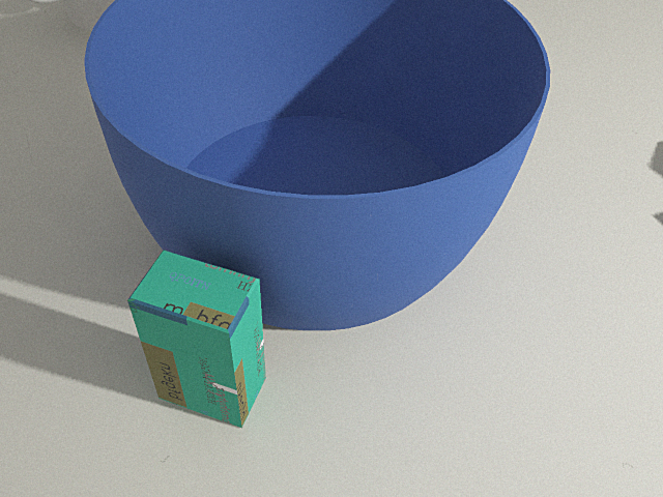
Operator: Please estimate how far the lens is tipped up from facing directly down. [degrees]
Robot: 42
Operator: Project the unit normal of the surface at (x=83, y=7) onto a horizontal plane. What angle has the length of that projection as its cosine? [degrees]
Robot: 0
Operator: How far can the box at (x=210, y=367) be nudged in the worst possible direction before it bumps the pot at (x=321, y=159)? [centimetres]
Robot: 0.7
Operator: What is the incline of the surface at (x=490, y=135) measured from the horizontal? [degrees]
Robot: 78
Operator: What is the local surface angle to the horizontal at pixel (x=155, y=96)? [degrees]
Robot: 80
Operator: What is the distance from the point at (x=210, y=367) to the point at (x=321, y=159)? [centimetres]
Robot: 15.4
